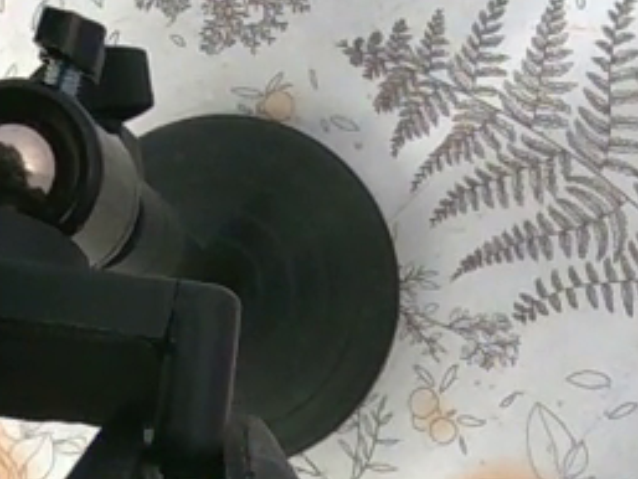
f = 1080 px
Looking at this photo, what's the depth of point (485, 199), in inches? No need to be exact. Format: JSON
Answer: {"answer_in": 14}
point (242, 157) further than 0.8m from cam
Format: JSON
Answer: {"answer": false}
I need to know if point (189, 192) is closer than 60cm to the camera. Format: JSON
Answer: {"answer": true}
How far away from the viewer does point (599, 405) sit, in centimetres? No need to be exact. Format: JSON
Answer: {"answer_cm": 33}
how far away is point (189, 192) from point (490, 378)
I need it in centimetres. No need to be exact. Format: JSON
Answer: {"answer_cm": 11}
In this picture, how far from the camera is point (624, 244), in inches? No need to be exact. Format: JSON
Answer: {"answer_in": 13}
